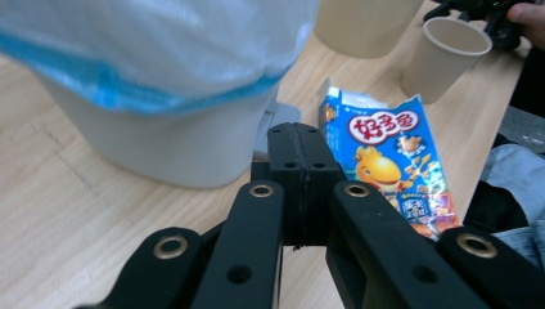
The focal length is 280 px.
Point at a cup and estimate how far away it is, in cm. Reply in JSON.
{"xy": [451, 50], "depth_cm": 29.9}
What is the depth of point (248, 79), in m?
0.15
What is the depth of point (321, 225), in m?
0.09
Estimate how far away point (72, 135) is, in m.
0.29
